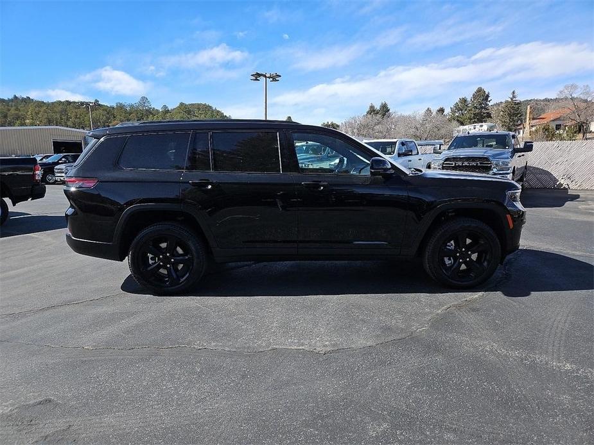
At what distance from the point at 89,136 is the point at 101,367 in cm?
280

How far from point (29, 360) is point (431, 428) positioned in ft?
10.1

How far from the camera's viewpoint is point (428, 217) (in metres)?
4.09

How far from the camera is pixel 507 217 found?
13.6 feet

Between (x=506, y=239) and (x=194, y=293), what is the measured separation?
145 inches

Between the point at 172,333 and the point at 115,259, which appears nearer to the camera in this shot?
the point at 172,333

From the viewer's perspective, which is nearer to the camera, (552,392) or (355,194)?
(552,392)

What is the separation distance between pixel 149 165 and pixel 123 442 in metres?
2.83

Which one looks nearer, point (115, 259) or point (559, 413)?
point (559, 413)

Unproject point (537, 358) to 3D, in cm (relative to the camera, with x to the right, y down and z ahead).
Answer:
(189, 107, 289)

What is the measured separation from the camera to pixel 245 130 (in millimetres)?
4137

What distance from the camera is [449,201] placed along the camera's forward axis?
4082 millimetres

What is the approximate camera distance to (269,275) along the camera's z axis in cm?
493

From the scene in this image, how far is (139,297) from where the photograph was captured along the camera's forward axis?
4262mm

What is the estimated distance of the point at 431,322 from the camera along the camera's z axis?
3.51 m

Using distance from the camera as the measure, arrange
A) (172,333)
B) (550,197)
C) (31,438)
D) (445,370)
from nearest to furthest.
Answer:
(31,438) → (445,370) → (172,333) → (550,197)

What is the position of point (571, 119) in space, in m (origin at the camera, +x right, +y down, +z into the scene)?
(38.88, -14.62, 52.16)

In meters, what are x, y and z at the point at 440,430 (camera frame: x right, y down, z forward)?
(0.85, 1.23, 2.18)

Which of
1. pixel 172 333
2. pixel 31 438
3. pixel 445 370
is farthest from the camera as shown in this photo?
pixel 172 333

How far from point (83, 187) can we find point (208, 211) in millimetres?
1406

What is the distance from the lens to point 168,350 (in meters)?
3.09

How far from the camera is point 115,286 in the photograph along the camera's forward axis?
4.64 m

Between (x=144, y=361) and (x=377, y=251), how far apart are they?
8.52 feet
